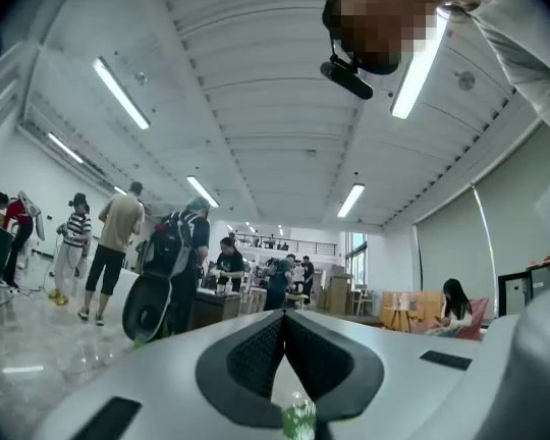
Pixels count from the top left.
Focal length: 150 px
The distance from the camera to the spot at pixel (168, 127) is 2080 millimeters.
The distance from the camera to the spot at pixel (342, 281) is 4257 millimeters.
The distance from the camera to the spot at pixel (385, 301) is 3130 millimeters.
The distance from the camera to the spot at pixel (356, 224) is 4114 millimeters.
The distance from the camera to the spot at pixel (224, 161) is 2594 millimeters.
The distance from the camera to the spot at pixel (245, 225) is 4566 millimeters.
